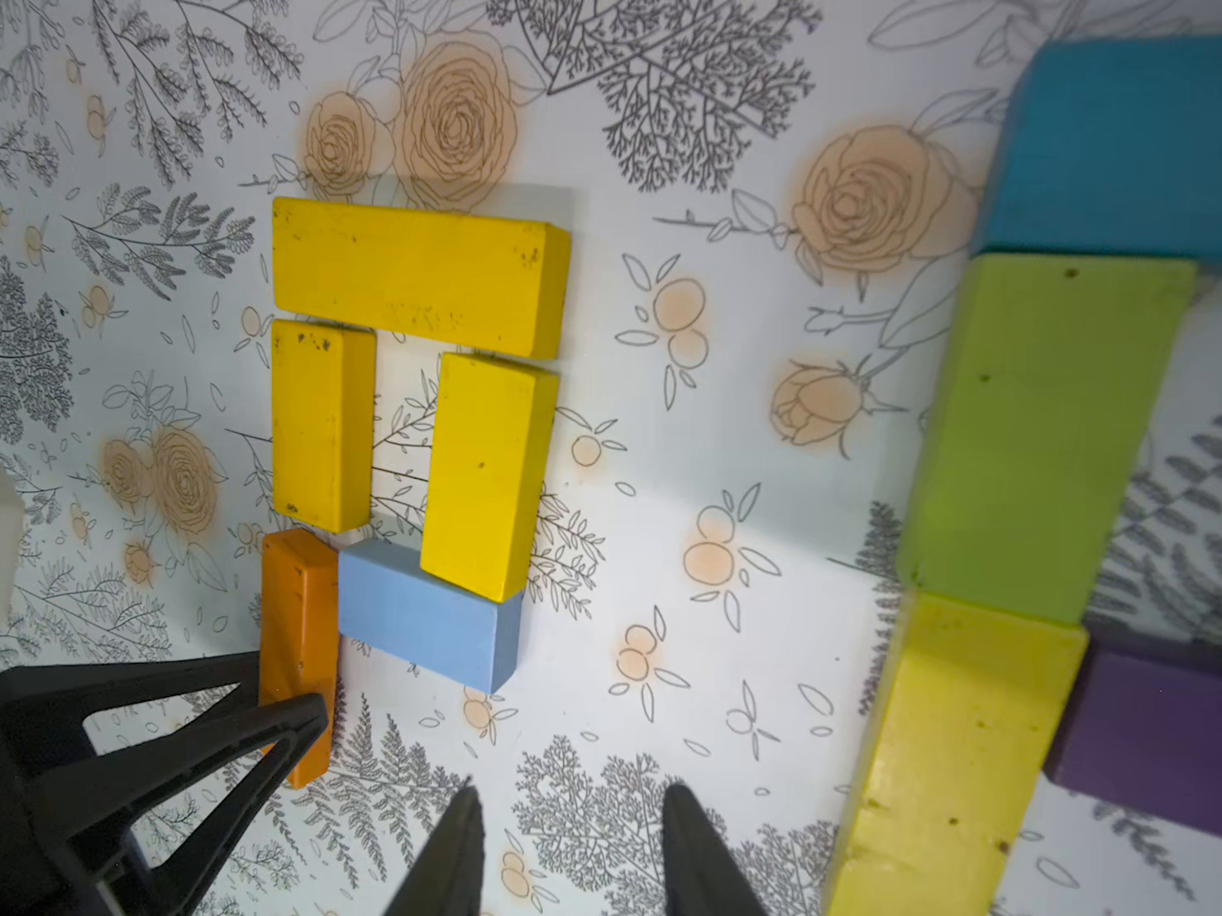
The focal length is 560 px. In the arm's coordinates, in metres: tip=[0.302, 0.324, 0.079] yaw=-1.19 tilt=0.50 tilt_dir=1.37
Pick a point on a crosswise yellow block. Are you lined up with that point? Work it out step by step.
Crosswise yellow block: at (414, 274)
Spot straight below the gripper: (667, 651)
Error right in the picture ≈ -0.068 m
Error up in the picture ≈ 0.094 m
Picture right, in the arm's axes = (cos(yaw), sin(yaw)) = (cos(-1.19), sin(-1.19)) = (0.372, -0.928)
Picture up, in the arm's axes = (-sin(yaw), cos(yaw)) = (0.928, 0.372)
Move = error right × picture right + error up × picture up = -0.068 × (0.372, -0.928) + 0.094 × (0.928, 0.372) = (0.062, 0.098) m
New position = tip + move = (0.302, 0.324) + (0.062, 0.098) = (0.364, 0.422) m
Length of the move = √(0.062² + 0.098²) = 0.116 m
Lined up (within 0.02 m)? 0.116 ≥ 0.02, so no
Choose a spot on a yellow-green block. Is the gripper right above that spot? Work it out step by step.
Yellow-green block: at (947, 772)
Spot straight below the gripper: (667, 651)
Error right in the picture ≈ 0.064 m
Error up in the picture ≈ -0.007 m
Picture right, in the arm's axes = (cos(yaw), sin(yaw)) = (cos(-1.19), sin(-1.19)) = (0.372, -0.928)
Picture up, in the arm's axes = (-sin(yaw), cos(yaw)) = (0.928, 0.372)
Move = error right × picture right + error up × picture up = 0.064 × (0.372, -0.928) + (-0.007) × (0.928, 0.372) = (0.017, -0.062) m
New position = tip + move = (0.302, 0.324) + (0.017, -0.062) = (0.319, 0.262) m
Length of the move = √(0.017² + (-0.062)²) = 0.064 m
Lined up (within 0.02 m)? 0.064 ≥ 0.02, so no
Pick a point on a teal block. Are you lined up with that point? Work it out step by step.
Teal block: at (1171, 146)
Spot straight below the gripper: (667, 651)
Error right in the picture ≈ 0.080 m
Error up in the picture ≈ 0.103 m
Picture right, in the arm's axes = (cos(yaw), sin(yaw)) = (cos(-1.19), sin(-1.19)) = (0.372, -0.928)
Picture up, in the arm's axes = (-sin(yaw), cos(yaw)) = (0.928, 0.372)
Move = error right × picture right + error up × picture up = 0.080 × (0.372, -0.928) + 0.103 × (0.928, 0.372) = (0.125, -0.036) m
New position = tip + move = (0.302, 0.324) + (0.125, -0.036) = (0.427, 0.288) m
Length of the move = √(0.125² + (-0.036)²) = 0.130 m
Lined up (within 0.02 m)? 0.130 ≥ 0.02, so no
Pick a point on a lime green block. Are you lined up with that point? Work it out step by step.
Lime green block: at (1043, 429)
Spot straight below the gripper: (667, 651)
Error right in the picture ≈ 0.070 m
Error up in the picture ≈ 0.061 m
Picture right, in the arm's axes = (cos(yaw), sin(yaw)) = (cos(-1.19), sin(-1.19)) = (0.372, -0.928)
Picture up, in the arm's axes = (-sin(yaw), cos(yaw)) = (0.928, 0.372)
Move = error right × picture right + error up × picture up = 0.070 × (0.372, -0.928) + 0.061 × (0.928, 0.372) = (0.083, -0.042) m
New position = tip + move = (0.302, 0.324) + (0.083, -0.042) = (0.385, 0.282) m
Length of the move = √(0.083² + (-0.042)²) = 0.093 m
Lined up (within 0.02 m)? 0.093 ≥ 0.02, so no
